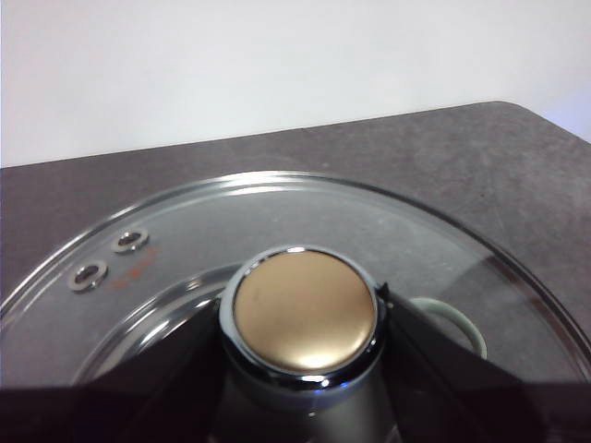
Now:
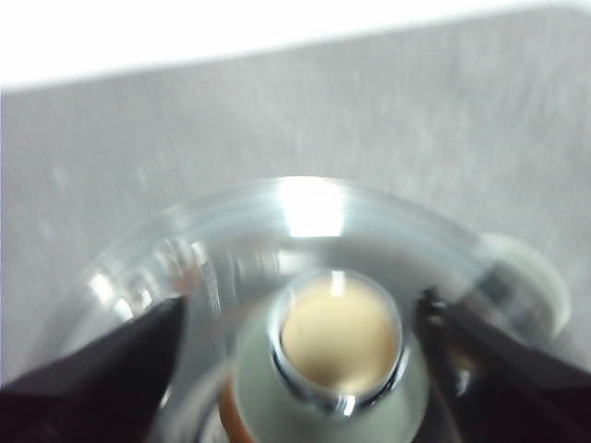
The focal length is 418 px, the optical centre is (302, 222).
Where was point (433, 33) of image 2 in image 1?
[392, 121]
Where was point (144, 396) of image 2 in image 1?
on the gripper
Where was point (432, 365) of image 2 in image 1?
on the gripper
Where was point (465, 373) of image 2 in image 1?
on the gripper
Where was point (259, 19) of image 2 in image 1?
[242, 107]
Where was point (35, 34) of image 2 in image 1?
[44, 116]
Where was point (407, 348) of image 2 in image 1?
moved
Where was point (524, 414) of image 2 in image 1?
on the gripper
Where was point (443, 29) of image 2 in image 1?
[401, 118]
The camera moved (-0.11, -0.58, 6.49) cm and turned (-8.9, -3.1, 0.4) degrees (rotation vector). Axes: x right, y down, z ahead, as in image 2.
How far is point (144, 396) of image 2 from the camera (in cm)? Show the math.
Match in image 1: it moves with the camera, so can't triangulate
Estimated depth: about 10.6 cm
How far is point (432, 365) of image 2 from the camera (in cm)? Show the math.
Match in image 1: it moves with the camera, so can't triangulate
Estimated depth: about 12.6 cm
